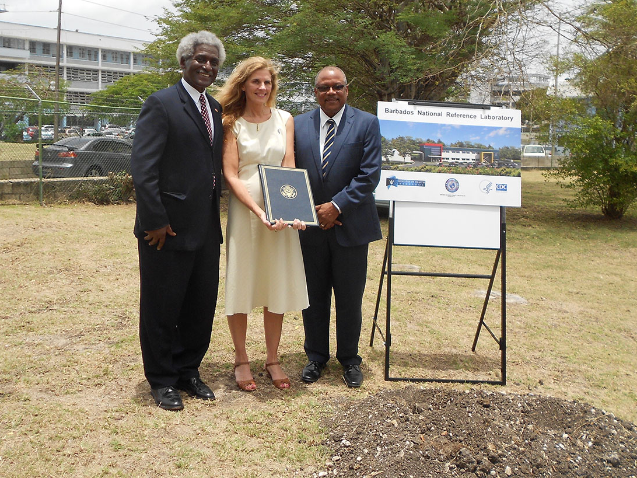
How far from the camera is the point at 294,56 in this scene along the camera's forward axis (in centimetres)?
1277

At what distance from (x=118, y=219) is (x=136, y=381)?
300 inches

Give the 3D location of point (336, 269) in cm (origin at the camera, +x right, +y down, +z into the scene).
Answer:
(12, 20, 415)

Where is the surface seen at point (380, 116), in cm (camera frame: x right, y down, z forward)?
(43, -86, 442)

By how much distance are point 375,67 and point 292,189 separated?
33.3 ft

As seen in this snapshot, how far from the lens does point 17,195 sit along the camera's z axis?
11992 millimetres

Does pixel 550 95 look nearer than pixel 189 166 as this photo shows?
No

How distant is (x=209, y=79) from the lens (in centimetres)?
360

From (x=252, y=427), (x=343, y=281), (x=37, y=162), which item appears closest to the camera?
(x=252, y=427)

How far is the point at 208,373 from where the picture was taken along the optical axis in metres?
4.31

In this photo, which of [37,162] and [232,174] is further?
[37,162]

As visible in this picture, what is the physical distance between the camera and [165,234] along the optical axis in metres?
3.51

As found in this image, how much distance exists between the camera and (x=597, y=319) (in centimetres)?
625

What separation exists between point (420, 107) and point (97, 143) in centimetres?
1083

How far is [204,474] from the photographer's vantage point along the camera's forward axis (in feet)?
9.93

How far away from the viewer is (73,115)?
1361 centimetres

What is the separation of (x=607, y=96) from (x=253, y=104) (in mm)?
11295

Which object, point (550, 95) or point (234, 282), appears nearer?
point (234, 282)

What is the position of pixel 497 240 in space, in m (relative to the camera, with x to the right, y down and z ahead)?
(1.27, 0.01, 4.46)

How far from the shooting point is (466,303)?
668 centimetres

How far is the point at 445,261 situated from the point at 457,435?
233 inches

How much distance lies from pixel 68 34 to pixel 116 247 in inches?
2317

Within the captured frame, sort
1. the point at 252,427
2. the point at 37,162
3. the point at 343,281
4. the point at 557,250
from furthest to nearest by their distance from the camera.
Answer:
the point at 37,162
the point at 557,250
the point at 343,281
the point at 252,427
